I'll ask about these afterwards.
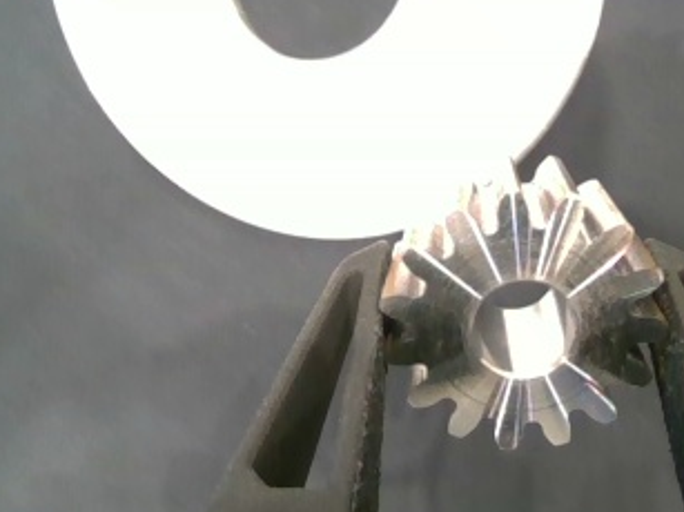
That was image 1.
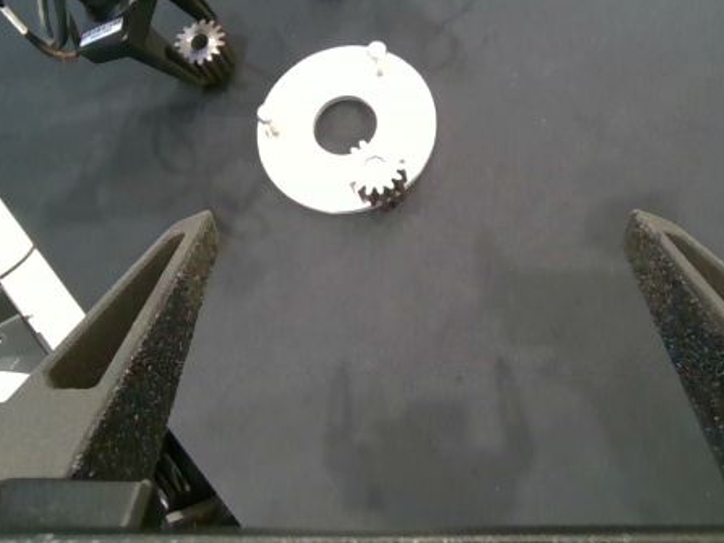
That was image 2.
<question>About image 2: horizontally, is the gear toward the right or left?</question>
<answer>left</answer>
